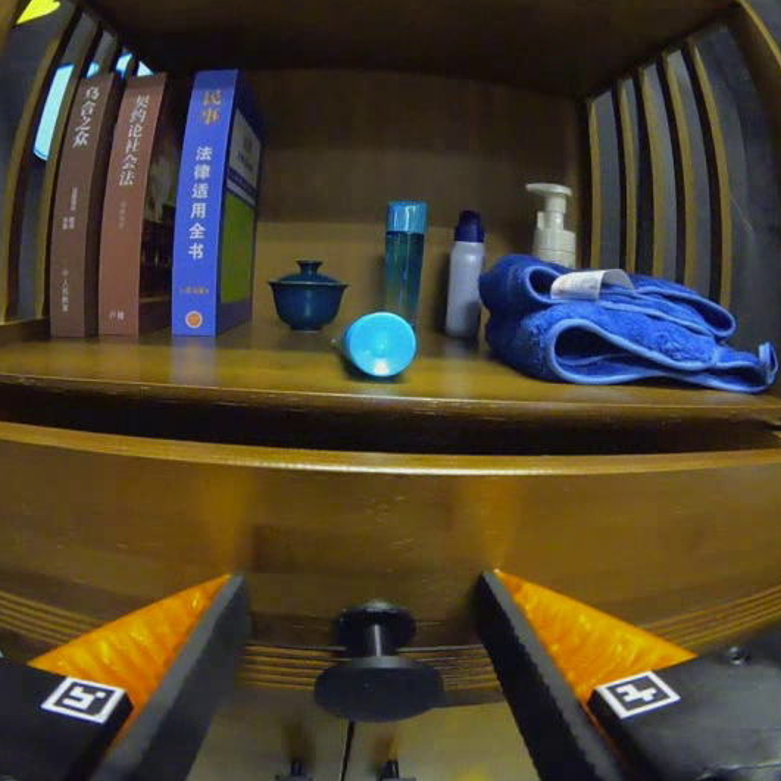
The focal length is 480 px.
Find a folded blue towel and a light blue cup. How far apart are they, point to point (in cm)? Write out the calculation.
Folded blue towel: at (615, 327), depth ≈ 23.8 cm
Light blue cup: at (378, 344), depth ≈ 22.3 cm
Difference in the image plane ≈ 13.3 cm
Depth difference = 23.8 − 22.3 = 1.5 cm
Straight-line distance = √(difference in the image plane² + depth difference²) = √(13.3² + 1.5²) = 13.4 cm
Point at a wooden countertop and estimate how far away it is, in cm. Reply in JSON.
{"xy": [144, 375], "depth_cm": 20.7}
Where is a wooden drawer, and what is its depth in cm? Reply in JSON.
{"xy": [352, 512], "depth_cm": 13.5}
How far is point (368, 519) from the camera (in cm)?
13.6
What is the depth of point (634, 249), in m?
0.411
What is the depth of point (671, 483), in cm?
13.8
